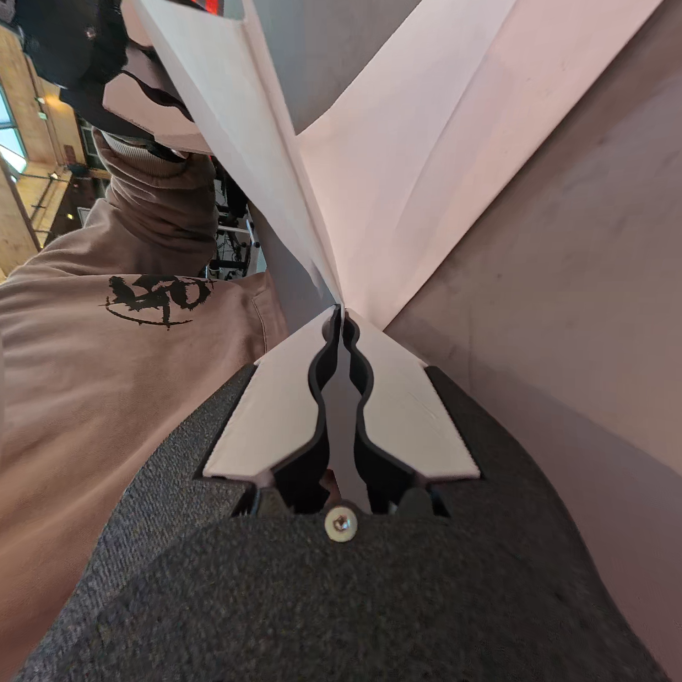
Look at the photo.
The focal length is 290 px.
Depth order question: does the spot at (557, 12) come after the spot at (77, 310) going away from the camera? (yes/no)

No.

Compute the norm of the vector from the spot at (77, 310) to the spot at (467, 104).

Straight line: 39.6 centimetres.

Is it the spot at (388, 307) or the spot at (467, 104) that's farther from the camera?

The spot at (388, 307) sits farther back.

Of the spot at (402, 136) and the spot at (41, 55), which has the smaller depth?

The spot at (402, 136) is the nearer one.

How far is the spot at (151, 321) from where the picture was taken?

I'd estimate 32.9 centimetres.

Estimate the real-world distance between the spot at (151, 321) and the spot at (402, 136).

Approximately 32.5 centimetres.

